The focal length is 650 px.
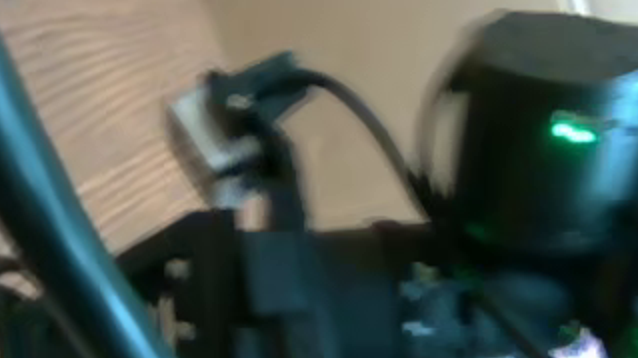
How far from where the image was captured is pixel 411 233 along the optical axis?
8.96 inches

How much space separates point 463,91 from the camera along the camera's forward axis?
200 millimetres

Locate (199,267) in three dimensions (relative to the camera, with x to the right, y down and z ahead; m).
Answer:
(-0.039, 0.029, 0.208)

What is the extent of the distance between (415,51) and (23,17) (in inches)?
20.24

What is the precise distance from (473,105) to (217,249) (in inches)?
3.59

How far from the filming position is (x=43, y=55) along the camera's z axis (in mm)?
473

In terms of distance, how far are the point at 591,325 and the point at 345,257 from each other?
93 millimetres

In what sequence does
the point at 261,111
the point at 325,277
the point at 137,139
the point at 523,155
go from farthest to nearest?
the point at 137,139
the point at 261,111
the point at 325,277
the point at 523,155

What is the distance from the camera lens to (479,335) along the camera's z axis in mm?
221

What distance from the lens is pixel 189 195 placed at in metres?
0.63

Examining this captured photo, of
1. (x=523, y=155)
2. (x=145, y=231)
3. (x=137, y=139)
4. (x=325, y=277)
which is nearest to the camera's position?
(x=523, y=155)

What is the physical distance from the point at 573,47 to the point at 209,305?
13.3 cm

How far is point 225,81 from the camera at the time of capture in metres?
0.25

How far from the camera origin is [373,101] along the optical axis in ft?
2.89

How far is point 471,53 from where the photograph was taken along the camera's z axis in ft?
0.65

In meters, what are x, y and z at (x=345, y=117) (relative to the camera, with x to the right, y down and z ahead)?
(0.034, -0.082, 0.900)

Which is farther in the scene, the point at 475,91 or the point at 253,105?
the point at 253,105

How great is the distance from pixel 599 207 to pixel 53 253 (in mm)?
186

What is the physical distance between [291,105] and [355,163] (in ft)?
2.16

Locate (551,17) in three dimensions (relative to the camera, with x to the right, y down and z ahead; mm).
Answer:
(74, -51, 216)

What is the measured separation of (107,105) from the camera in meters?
0.54

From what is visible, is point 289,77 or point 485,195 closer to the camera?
point 485,195

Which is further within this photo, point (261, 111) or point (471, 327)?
point (261, 111)
